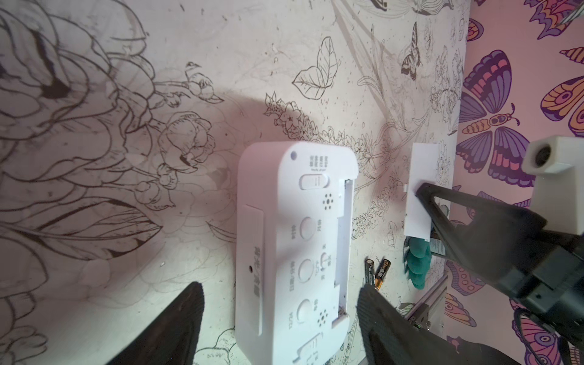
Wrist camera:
The distance from the fingertips to the teal glove near 418,266 is 35 cm.
The estimated depth of the thin white battery cover near 423,165 from the camera is 22 cm.
The thin white battery cover near 423,165 is positioned to the gripper's right.
